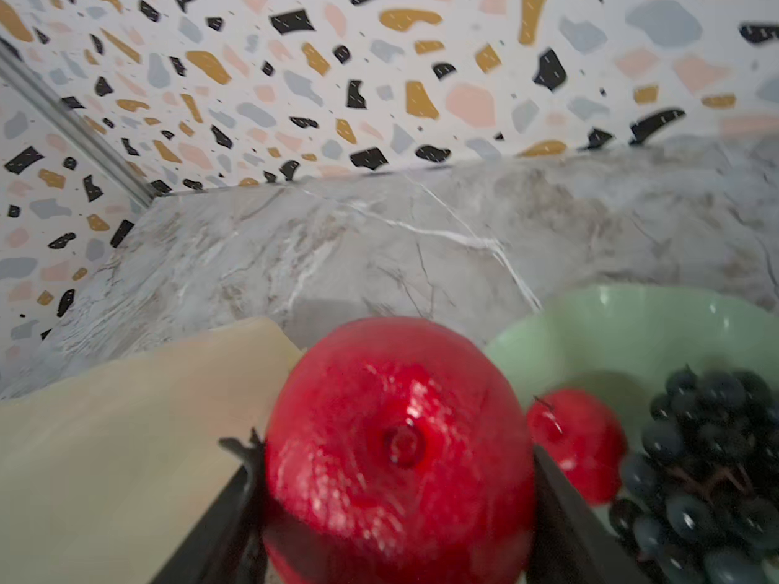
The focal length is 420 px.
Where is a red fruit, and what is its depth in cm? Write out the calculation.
Location: (400, 461)
Opposite edges: (266, 461), (532, 461)
Size in pixels = 532 - 266 = 266 px
True size ~ 4.7 cm
Distance = focal length * true size / size in pixels = 420 * 4.7 / 266 = 7.4 cm
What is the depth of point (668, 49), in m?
0.37
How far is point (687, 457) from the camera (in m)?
0.20
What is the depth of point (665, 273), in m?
0.33
